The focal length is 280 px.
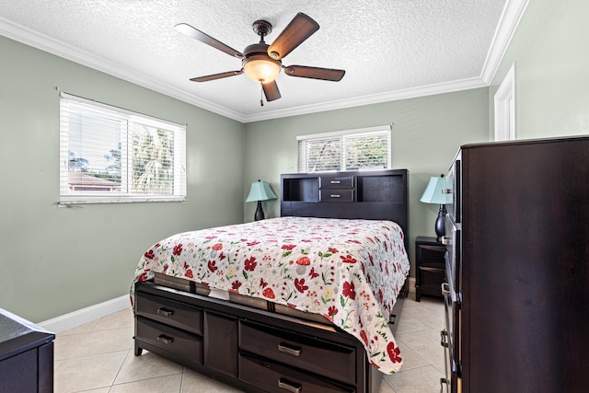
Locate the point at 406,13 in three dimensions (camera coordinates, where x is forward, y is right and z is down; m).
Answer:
(2.10, 0.83, -1.35)

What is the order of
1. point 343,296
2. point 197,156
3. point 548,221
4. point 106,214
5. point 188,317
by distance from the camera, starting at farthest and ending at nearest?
point 197,156 → point 106,214 → point 188,317 → point 343,296 → point 548,221

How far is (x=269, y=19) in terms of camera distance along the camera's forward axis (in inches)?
84.8

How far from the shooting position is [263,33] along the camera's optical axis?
7.27 ft

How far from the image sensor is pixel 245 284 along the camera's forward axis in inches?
68.1

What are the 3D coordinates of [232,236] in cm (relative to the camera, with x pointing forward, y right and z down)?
(213, -47, 30)

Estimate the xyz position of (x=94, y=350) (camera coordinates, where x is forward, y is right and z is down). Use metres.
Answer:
(2.26, -1.59, 1.22)

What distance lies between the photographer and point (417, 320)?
2.77m

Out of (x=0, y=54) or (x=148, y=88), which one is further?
(x=148, y=88)

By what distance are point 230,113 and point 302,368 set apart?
3.86 meters

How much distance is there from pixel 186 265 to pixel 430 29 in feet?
8.65

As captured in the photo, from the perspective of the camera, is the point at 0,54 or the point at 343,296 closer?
the point at 343,296

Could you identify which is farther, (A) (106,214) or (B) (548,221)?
(A) (106,214)

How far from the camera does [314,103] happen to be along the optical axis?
4148 mm

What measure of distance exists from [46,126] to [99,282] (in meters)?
1.54

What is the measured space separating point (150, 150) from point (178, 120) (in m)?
0.56

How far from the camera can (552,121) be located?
58.1 inches

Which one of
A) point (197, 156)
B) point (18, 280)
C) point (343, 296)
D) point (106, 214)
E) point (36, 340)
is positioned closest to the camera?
point (36, 340)

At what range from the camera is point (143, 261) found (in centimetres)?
212

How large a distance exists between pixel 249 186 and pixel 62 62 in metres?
2.85

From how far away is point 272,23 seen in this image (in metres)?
2.20

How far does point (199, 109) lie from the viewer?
3998mm

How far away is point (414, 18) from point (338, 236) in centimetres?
176
